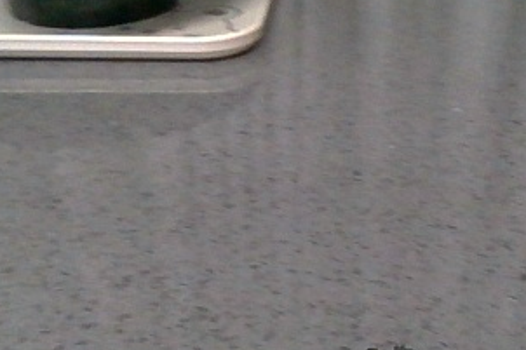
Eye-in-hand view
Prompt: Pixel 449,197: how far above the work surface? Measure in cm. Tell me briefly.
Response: Measured up from the work surface, pixel 449,197 is at 0.0cm.

